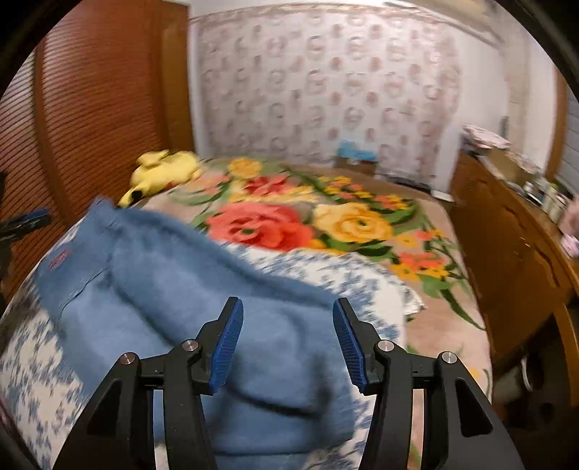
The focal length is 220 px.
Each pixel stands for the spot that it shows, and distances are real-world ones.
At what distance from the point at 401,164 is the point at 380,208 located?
106.7cm

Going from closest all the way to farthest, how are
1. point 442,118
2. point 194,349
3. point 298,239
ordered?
point 194,349 → point 298,239 → point 442,118

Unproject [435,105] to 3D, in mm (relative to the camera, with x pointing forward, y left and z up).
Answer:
(1222, -1167, 1120)

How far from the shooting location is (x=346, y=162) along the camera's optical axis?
1.57 meters

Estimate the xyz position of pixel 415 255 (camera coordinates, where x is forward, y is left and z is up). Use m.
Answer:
(0.669, -0.431, -0.028)

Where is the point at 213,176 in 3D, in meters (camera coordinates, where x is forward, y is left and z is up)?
(1.096, 0.390, 0.372)

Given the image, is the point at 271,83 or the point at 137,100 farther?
the point at 271,83

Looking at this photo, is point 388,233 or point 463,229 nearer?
point 388,233

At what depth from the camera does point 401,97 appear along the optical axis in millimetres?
1306

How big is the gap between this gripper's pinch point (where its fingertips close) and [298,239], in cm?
61.0

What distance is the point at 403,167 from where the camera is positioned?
165.4 centimetres

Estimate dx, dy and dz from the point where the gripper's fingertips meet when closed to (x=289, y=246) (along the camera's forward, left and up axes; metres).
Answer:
(0.576, -0.005, 0.038)

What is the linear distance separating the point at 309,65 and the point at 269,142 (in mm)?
814

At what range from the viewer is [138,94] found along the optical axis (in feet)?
2.40

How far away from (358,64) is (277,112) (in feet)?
2.67

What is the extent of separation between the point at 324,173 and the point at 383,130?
871 mm

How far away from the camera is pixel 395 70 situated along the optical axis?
1179 millimetres

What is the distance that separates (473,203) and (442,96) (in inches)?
35.10

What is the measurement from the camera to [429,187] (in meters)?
1.65

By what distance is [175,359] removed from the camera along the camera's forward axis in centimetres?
7.1

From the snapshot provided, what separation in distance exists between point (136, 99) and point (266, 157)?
136.8 centimetres

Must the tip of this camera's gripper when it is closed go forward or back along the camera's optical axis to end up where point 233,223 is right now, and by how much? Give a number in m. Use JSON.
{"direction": "forward", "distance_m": 0.670}

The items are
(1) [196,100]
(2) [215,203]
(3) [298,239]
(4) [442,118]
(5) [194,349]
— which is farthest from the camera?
(1) [196,100]

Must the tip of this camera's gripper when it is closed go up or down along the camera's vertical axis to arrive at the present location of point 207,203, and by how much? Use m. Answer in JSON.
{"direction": "up", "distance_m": 0.218}

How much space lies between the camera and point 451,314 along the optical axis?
0.47 meters

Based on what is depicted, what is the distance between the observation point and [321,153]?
1823 mm

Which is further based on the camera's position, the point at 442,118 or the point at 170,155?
the point at 442,118
